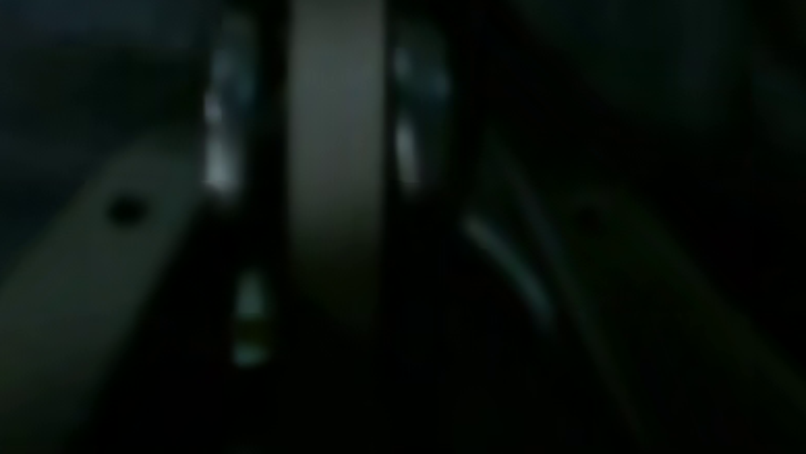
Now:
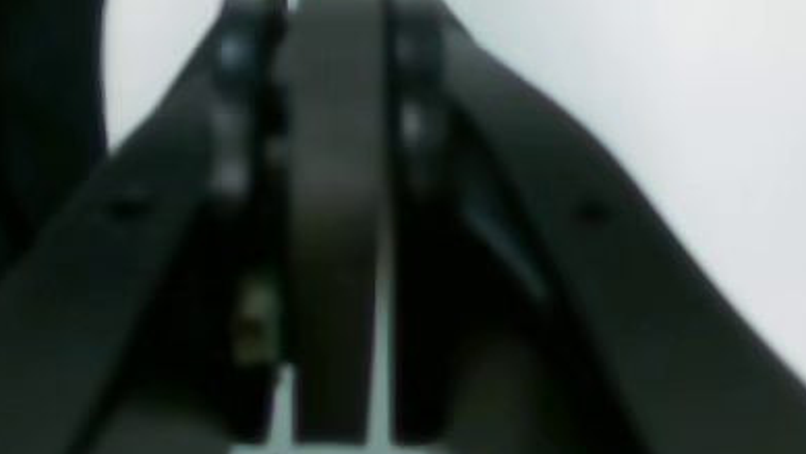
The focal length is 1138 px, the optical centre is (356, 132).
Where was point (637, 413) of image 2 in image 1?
on the gripper
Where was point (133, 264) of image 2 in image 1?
on the gripper
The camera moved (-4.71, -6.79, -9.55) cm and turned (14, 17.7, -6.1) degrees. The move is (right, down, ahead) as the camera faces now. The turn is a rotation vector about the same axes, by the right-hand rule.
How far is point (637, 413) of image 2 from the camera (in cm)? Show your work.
Match in image 1: it moves with the camera, so can't triangulate
Depth by eye ≈ 6.5 cm
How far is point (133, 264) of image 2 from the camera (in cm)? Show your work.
Match in image 1: it moves with the camera, so can't triangulate
Depth by eye ≈ 7.9 cm
